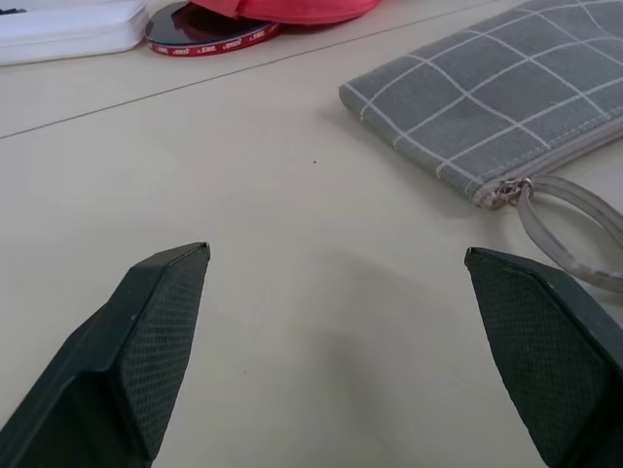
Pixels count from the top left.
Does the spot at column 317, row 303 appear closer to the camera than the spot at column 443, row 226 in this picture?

Yes.

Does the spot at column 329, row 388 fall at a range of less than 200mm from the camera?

Yes.

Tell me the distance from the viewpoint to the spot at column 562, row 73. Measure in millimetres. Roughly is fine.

189

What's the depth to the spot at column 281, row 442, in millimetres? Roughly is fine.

98

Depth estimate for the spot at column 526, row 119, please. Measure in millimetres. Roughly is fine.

175

